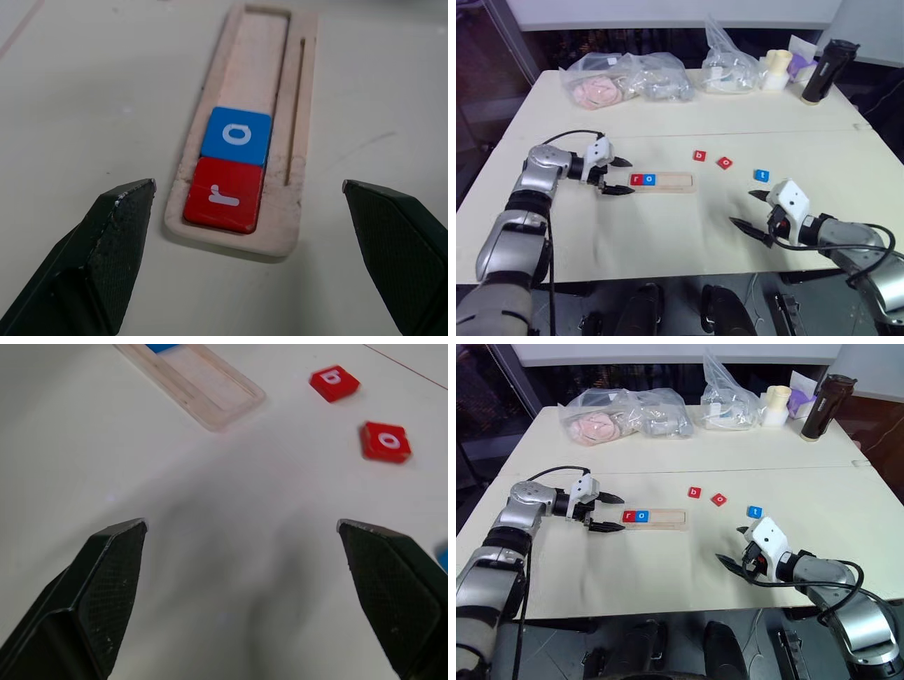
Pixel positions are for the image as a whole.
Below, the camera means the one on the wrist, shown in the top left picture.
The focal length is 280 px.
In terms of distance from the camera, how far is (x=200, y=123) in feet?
0.526

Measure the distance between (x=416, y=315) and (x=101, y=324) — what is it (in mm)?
73

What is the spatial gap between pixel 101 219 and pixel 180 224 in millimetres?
64

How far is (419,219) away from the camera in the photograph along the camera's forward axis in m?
0.067

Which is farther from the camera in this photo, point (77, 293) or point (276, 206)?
point (276, 206)

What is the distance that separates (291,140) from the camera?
0.512 feet

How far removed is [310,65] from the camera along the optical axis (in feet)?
0.602

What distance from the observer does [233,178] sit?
13.6 centimetres

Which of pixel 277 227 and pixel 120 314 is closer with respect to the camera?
pixel 120 314

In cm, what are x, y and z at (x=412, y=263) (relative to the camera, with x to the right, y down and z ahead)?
(4.5, 2.3, 6.5)

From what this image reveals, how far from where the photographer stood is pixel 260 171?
0.453 ft

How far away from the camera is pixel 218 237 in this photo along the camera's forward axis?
127 millimetres

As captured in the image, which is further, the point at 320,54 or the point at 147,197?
the point at 320,54

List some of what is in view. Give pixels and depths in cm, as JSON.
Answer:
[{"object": "tray", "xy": [242, 133], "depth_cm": 14.9}]

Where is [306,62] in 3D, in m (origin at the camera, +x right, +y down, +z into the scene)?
(0.055, -0.071, 0.185)

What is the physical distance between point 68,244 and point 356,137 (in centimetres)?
15.1

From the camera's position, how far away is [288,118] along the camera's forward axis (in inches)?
6.42

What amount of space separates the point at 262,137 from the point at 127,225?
3.60 inches
